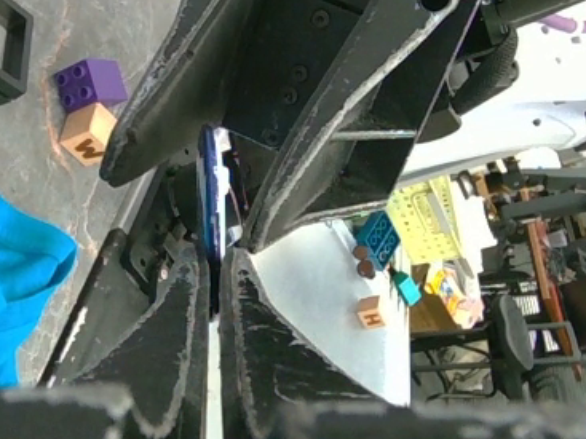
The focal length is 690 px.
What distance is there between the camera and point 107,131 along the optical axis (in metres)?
0.48

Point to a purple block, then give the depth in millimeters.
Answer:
[90,83], 477 millimeters

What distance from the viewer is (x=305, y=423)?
0.111 feet

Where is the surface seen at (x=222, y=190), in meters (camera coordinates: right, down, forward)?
(-0.014, -0.006, 0.139)

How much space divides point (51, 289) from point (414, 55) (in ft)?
0.90

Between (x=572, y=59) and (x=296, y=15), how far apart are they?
0.825ft

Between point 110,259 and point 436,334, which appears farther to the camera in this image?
point 436,334

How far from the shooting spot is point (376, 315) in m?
0.92

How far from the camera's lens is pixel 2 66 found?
0.43 m

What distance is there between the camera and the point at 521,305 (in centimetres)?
348.5

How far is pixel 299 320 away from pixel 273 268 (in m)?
0.07

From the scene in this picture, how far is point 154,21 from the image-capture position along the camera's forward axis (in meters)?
0.65

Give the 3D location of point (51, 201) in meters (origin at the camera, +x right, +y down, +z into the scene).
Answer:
(-0.163, -0.012, 0.453)

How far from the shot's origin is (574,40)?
15.76 inches

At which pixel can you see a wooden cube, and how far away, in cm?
[90,130], 46.7 cm

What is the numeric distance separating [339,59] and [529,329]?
325.7 cm

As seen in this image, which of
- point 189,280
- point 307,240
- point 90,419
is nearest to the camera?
point 90,419

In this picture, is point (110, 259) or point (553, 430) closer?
point (553, 430)

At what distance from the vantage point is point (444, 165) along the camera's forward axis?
0.54 metres
